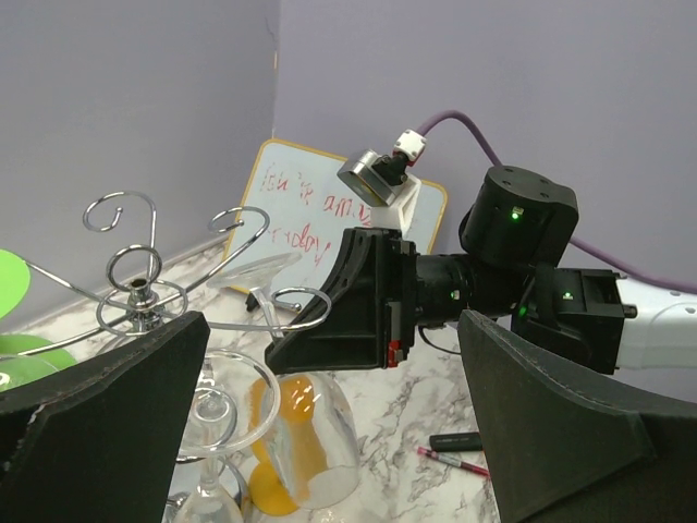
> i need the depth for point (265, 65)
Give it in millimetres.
820
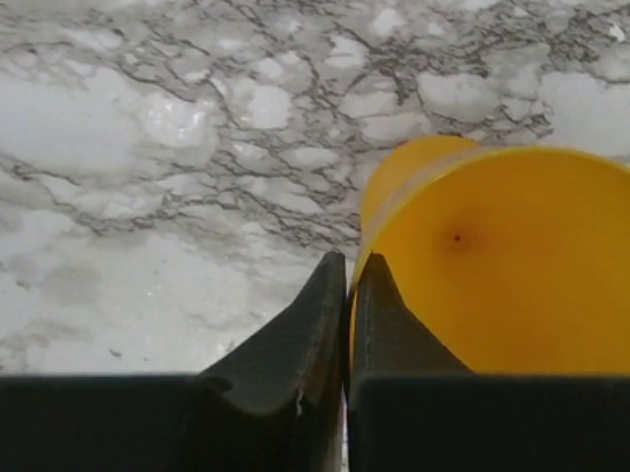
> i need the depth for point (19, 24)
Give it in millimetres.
293
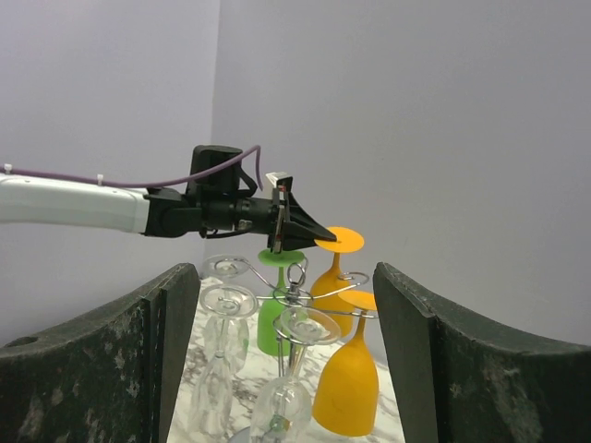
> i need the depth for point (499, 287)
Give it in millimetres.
726
